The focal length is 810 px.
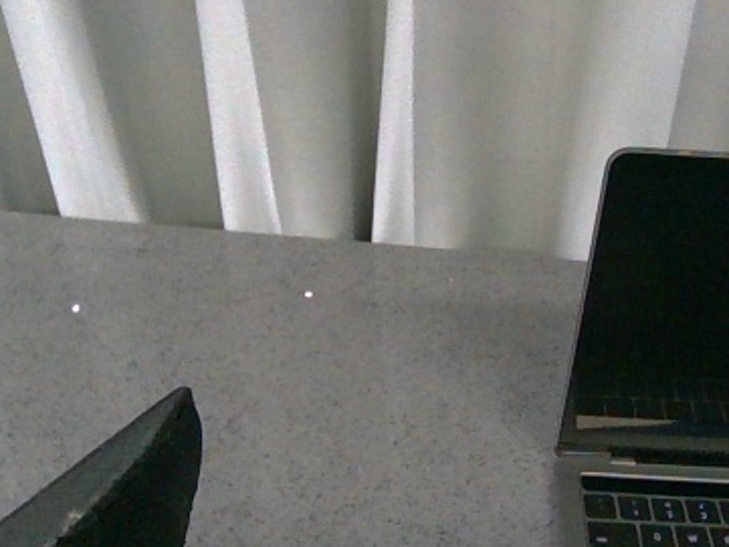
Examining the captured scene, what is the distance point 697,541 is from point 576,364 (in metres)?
0.114

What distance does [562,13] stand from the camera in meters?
0.584

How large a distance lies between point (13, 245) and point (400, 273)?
1.041 feet

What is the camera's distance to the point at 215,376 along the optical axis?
0.546 m

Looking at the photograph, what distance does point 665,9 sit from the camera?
1.685 feet

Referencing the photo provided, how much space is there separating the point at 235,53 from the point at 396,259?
0.664 ft

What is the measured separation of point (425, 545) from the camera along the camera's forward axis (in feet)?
1.397

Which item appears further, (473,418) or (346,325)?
(346,325)

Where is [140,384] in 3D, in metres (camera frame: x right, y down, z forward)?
(-0.143, 0.071, 0.540)

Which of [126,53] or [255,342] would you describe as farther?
[126,53]

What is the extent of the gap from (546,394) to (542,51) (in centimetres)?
26.2

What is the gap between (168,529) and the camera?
0.093m

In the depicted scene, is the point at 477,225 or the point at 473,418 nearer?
the point at 473,418

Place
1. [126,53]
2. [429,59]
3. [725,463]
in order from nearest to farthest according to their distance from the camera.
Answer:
[725,463], [429,59], [126,53]

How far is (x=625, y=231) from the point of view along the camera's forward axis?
373 mm

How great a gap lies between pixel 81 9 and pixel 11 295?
0.218 metres

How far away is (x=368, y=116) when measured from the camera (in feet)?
2.172

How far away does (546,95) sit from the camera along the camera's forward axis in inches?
24.59

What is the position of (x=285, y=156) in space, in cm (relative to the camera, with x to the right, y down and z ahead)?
(-6.0, -9.2, 64.1)

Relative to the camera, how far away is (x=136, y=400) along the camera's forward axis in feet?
1.729

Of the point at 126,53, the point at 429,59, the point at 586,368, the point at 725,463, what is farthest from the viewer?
the point at 126,53

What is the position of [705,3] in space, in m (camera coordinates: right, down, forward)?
(0.225, -0.179, 0.506)

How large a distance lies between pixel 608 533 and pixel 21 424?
1.154 feet
